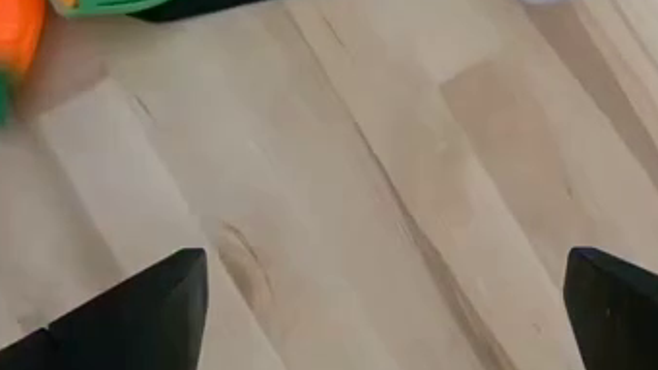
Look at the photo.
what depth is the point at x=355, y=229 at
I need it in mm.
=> The depth is 315 mm.
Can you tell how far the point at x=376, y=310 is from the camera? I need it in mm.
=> Roughly 313 mm.
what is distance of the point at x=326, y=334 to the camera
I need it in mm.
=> I'd estimate 308 mm.
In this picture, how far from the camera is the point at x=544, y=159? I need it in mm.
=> It's about 335 mm away.
